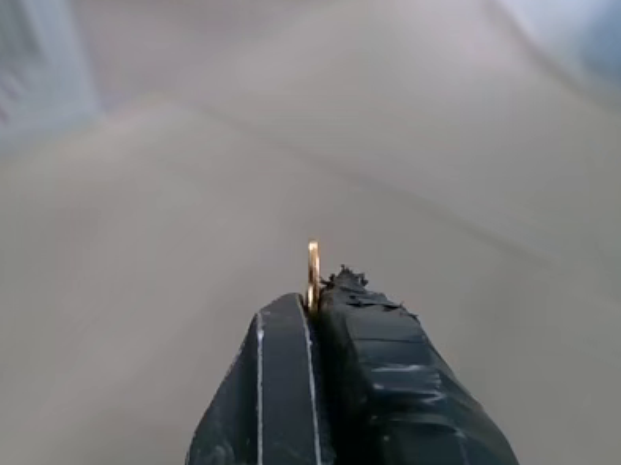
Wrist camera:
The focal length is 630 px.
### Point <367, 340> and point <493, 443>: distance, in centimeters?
1.8 cm

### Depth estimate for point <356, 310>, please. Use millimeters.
That's 80 mm.

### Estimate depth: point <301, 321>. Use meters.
The depth is 0.080 m.

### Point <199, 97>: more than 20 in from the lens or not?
no

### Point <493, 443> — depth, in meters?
Depth: 0.062 m.

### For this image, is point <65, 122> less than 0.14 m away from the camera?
no

